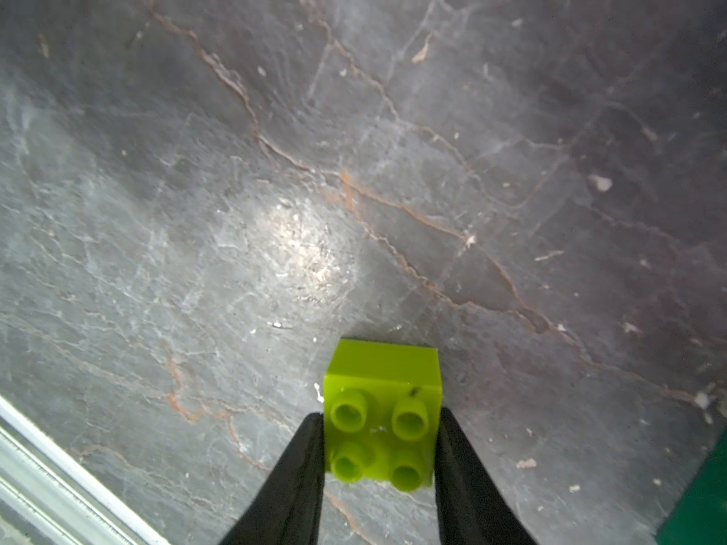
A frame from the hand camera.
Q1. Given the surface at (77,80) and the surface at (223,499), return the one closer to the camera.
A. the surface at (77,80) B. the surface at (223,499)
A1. A.

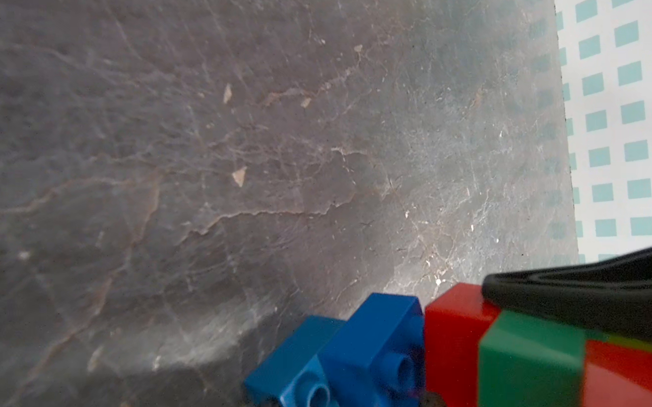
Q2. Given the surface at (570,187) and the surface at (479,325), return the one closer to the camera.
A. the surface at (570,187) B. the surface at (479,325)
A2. B.

